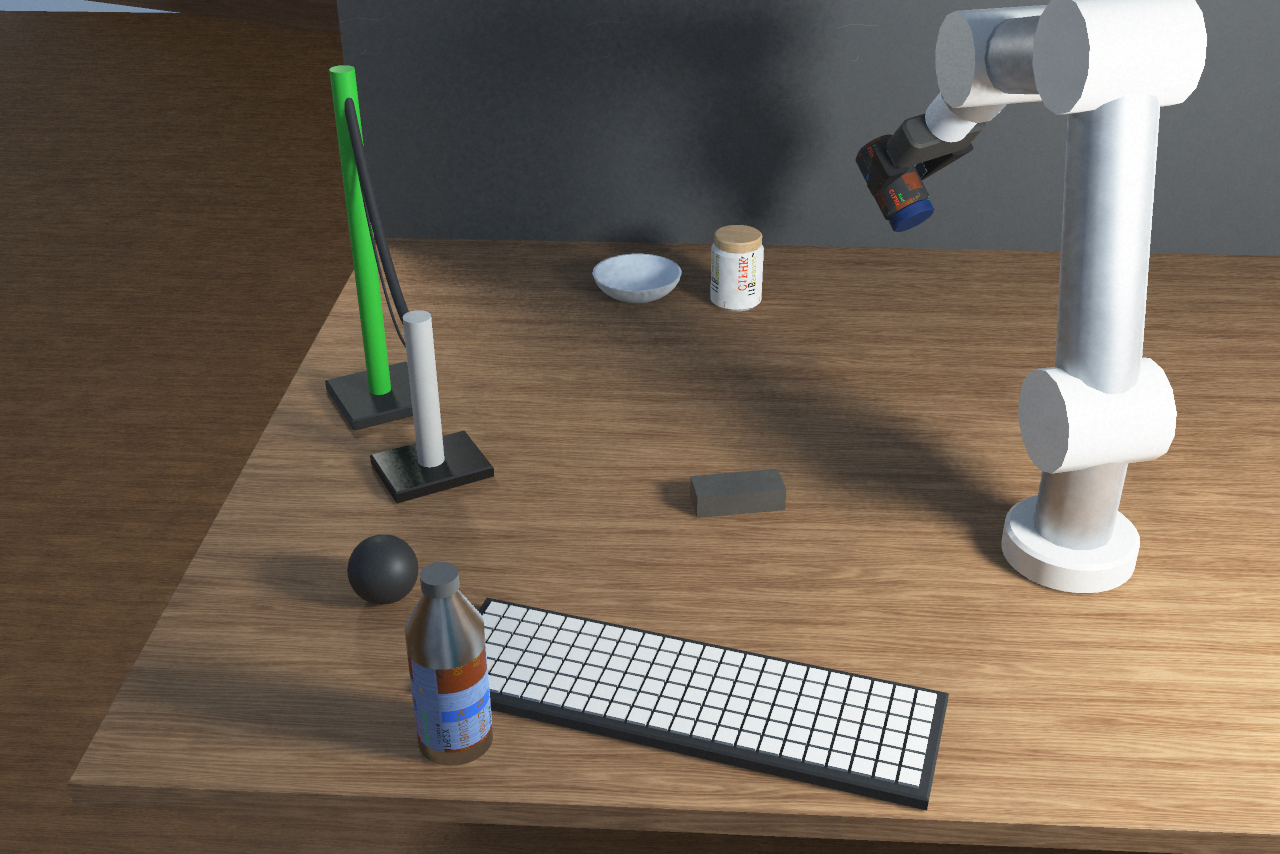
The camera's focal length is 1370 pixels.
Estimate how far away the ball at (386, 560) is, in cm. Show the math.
True size: about 6.5 cm
Endpoints: (367, 600), (398, 538)
Size in pixels = sqrt((398 - 367)^2 + (600 - 538)^2) = 69 px
Distance from the camera = focal length * true size / size in pixels = 1370 * 6.5 / 69 = 129.1 cm
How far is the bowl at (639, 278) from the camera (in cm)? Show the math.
True size: about 11.7 cm
Endpoints: (594, 278), (679, 278)
Size in pixels = 679 - 594 = 85 px
Distance from the camera = focal length * true size / size in pixels = 1370 * 11.7 / 85 = 188.6 cm
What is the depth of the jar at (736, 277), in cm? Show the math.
True size: about 11.3 cm
Endpoints: (736, 311), (738, 225)
Size in pixels = sqrt((738 - 736)^2 + (311 - 225)^2) = 86 px
Distance from the camera = focal length * true size / size in pixels = 1370 * 11.3 / 86 = 180.0 cm
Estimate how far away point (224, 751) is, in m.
1.14
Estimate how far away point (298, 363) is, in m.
3.17
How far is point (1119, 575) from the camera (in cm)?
131.3
